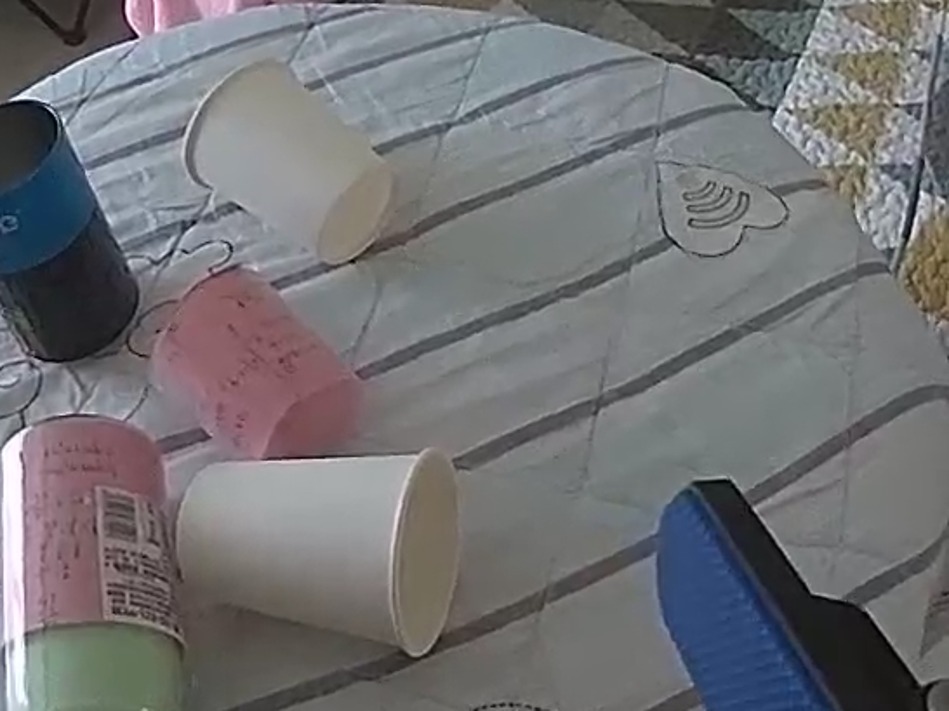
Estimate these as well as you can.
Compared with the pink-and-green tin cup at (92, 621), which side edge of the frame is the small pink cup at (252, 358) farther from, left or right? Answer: Left.
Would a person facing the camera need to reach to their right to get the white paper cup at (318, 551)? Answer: Yes.
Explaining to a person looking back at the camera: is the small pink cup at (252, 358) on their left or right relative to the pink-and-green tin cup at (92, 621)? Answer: Left.
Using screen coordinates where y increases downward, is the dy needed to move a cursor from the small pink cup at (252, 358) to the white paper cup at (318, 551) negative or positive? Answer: Positive.
